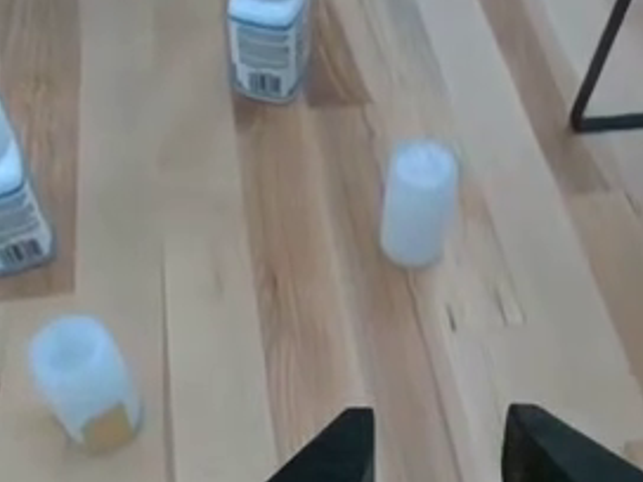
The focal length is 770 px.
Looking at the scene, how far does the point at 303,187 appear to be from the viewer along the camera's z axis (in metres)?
0.432

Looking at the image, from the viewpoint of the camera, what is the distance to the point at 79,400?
0.298 metres

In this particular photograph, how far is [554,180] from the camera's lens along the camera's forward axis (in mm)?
441

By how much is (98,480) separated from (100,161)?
7.40 inches

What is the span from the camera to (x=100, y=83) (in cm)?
48.2

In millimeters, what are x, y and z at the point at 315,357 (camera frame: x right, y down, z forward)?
(-2, 56, 364)

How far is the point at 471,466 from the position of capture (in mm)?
331

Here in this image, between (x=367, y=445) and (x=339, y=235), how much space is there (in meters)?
0.322

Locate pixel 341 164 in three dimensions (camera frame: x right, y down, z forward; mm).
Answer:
(12, -43, 444)

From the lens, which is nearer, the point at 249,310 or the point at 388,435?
the point at 388,435

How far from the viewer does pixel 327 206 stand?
0.424 metres

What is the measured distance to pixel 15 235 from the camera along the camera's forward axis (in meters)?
0.373

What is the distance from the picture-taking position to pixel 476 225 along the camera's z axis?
16.49 inches

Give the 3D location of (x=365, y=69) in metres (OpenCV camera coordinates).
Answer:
(0.029, -0.107, 0.497)

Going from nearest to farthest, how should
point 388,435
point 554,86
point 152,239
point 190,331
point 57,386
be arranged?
point 57,386 < point 388,435 < point 190,331 < point 152,239 < point 554,86

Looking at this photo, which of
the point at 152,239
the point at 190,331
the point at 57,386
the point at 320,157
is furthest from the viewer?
the point at 320,157

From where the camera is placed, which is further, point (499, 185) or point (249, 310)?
point (499, 185)

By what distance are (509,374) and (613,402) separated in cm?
5.1

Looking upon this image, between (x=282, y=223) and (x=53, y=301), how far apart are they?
0.398 ft

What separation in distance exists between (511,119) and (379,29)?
113 millimetres

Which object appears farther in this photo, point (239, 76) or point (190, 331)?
point (239, 76)

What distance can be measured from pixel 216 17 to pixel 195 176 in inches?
5.61

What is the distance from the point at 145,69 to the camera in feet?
1.611
